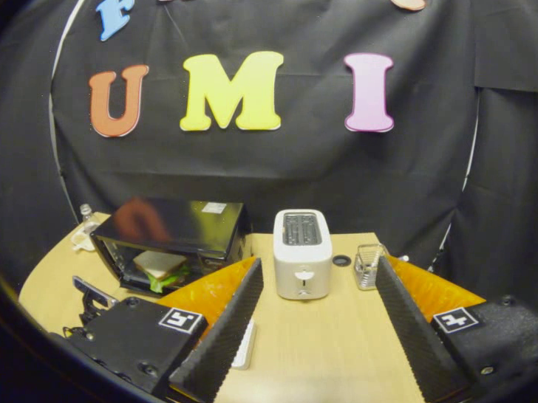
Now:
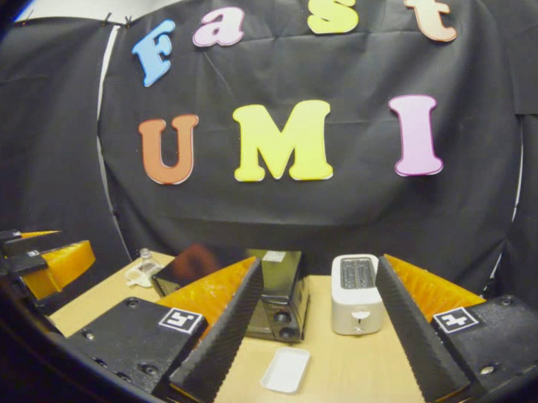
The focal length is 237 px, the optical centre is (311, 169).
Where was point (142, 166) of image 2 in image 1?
[89, 119]
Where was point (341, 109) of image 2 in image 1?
[294, 62]
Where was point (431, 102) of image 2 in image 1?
[388, 62]
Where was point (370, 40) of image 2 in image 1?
[334, 0]
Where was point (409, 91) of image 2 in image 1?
[367, 50]
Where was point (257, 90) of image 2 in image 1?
[212, 41]
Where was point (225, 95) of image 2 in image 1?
[178, 46]
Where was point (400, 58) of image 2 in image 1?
[362, 19]
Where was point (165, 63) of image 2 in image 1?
[125, 18]
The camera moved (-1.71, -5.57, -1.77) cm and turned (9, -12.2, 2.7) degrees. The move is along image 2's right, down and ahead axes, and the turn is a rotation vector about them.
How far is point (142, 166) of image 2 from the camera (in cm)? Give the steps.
In image 1: (89, 119)
Lens distortion: too large to triangulate
Depth by eye: about 89.4 cm
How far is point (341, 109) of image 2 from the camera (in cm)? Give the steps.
In image 1: (294, 62)
Lens distortion: too large to triangulate
Depth by eye: about 78.9 cm
